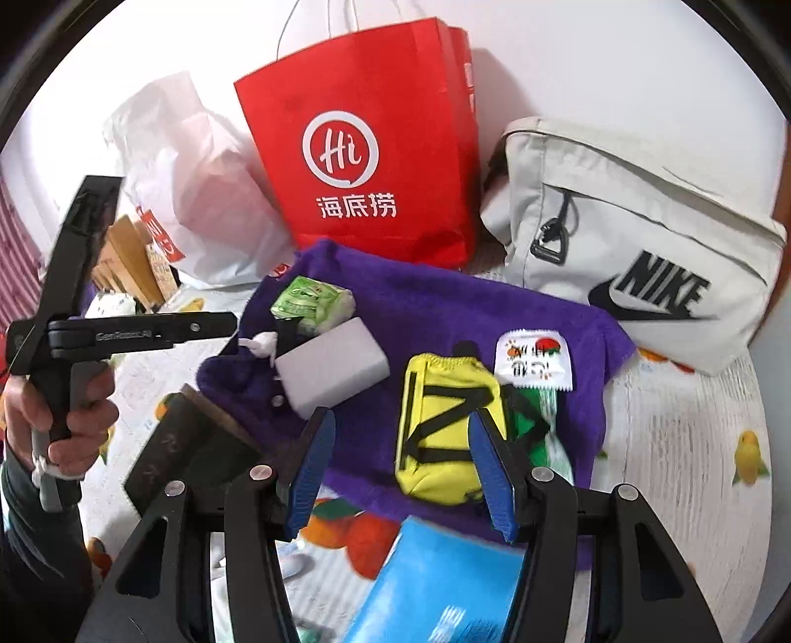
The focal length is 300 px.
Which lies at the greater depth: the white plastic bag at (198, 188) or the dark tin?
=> The white plastic bag is further.
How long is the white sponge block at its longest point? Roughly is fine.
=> close to 3 inches
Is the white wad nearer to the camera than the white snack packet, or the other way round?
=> The white snack packet is in front.
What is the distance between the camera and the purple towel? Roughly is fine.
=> 12 inches or so.
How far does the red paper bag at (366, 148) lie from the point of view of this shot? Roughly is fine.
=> Its depth is about 10 inches.
